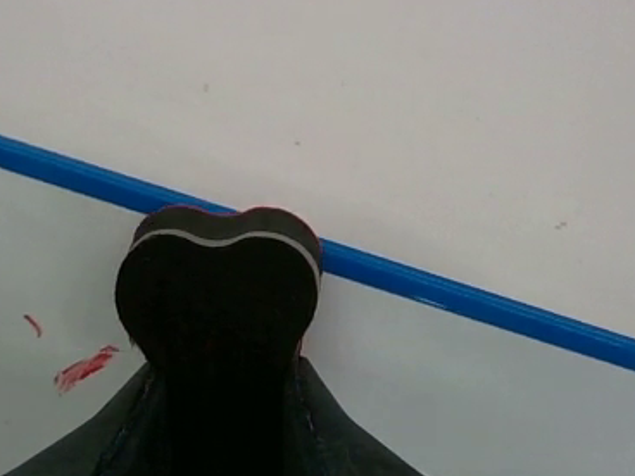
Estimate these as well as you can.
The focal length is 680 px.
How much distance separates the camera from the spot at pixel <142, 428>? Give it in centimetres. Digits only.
10.1
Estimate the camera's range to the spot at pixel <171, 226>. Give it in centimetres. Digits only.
13.4
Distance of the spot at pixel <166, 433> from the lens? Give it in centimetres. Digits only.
12.6
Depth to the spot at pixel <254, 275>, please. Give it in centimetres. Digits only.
13.2
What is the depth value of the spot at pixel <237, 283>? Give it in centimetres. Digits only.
13.2
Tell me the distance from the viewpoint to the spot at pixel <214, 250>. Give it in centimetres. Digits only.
13.1
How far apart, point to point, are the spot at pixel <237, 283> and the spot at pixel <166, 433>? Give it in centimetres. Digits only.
3.2
